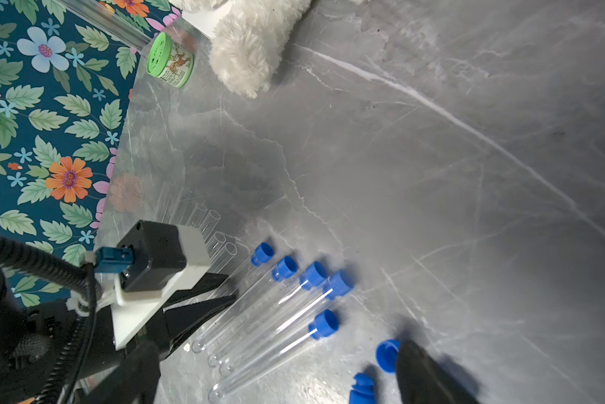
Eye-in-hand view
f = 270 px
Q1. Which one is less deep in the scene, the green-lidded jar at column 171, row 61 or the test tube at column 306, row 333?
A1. test tube

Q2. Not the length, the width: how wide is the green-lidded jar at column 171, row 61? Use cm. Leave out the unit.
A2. 7.2

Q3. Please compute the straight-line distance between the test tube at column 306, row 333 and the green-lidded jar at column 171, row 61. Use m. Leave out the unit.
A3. 0.426

